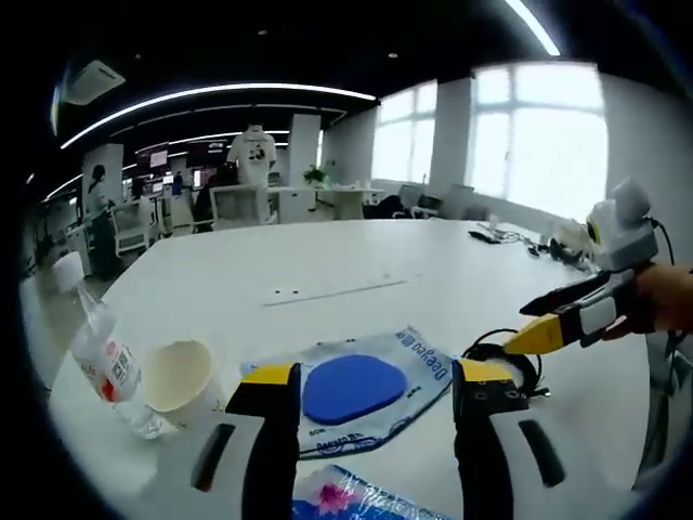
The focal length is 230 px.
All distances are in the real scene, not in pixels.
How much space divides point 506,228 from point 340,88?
146.06 inches

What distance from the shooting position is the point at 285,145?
16.992 ft

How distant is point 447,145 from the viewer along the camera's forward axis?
104.75 inches

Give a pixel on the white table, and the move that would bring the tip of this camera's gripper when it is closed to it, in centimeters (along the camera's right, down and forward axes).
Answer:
[357, 271], offset (-2.4, -4.2, 38.0)

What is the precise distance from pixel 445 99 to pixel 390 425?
3553 millimetres

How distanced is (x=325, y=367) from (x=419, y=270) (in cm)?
36.9

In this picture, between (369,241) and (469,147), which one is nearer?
(369,241)

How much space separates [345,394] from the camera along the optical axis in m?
0.197

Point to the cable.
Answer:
(499, 353)

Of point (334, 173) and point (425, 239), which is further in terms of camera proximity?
point (334, 173)

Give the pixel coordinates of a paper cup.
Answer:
(179, 376)

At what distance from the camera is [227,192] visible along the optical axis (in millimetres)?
1447

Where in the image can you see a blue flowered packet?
[347,498]

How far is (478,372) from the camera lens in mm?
90

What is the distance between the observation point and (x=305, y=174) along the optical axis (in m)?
3.359

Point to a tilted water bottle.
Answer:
(107, 363)

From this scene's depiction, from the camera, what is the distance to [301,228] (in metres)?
0.835

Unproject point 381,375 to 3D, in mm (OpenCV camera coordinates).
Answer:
(13, 115, 226)

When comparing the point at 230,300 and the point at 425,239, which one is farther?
the point at 425,239

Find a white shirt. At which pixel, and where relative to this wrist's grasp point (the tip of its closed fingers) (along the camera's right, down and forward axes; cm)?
[255,152], offset (-121.8, -127.3, 186.5)

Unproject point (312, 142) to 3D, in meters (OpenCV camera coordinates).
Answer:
(-1.452, -3.152, 5.048)

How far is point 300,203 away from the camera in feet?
9.462

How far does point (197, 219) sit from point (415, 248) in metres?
2.122
